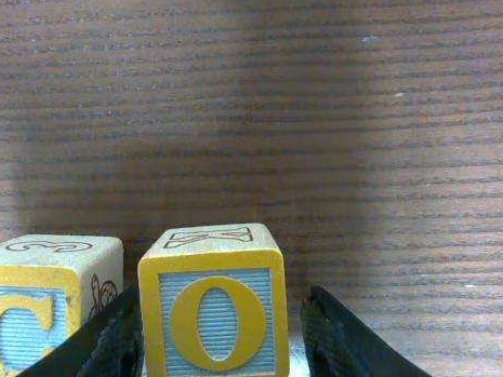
Estimate the sideways and vertical offset of the cube seen at (212, 281) from the gripper's line of sight.

Left by 1 mm; up by 24 mm.

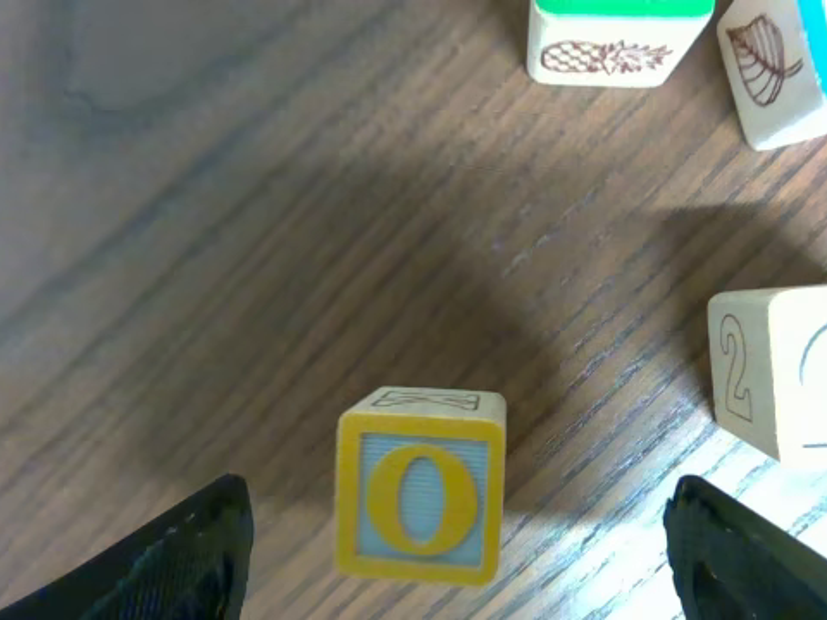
Estimate the sideways and vertical offset of the cube seen at (421, 436) from the gripper's line of sight.

Left by 5 mm; up by 11 mm.

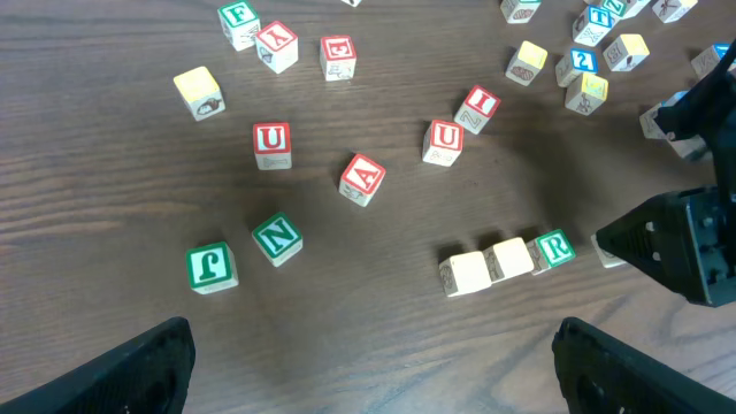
Estimate the sideways and vertical offset of the yellow-topped block seen at (196, 82) from the gripper's line of sight.

Left by 152 mm; up by 28 mm.

